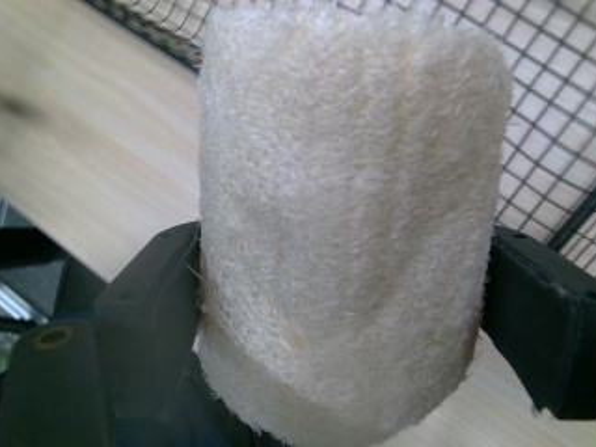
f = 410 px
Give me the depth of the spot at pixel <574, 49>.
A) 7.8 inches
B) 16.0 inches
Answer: A)
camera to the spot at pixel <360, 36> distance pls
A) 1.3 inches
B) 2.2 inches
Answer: B)
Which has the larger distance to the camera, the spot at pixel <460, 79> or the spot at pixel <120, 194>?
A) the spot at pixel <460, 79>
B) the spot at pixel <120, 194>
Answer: B)
